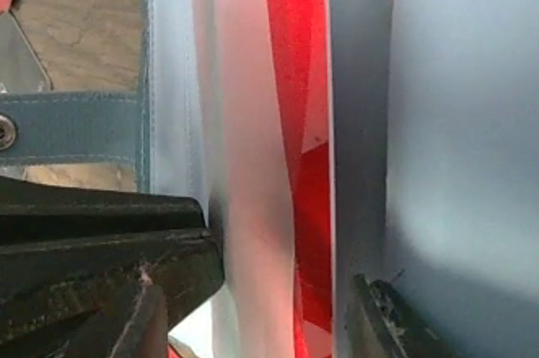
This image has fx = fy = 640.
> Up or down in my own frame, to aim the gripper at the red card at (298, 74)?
In the gripper frame, the vertical direction toward the red card at (298, 74) is up.
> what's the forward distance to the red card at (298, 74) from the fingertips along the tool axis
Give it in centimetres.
Depth-wise, along the approach, the red card at (298, 74) lies in front of the fingers by 1.9 cm.
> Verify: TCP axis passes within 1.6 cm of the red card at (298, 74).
No
